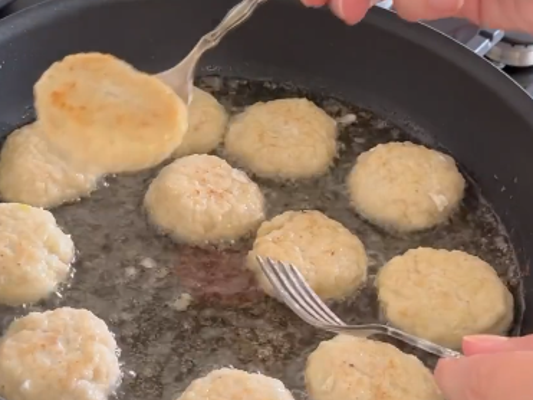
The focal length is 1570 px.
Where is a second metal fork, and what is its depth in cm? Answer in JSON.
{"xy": [325, 314], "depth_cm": 64.1}
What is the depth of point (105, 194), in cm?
70.3
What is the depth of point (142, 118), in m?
0.67
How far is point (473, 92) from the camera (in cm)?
69.7
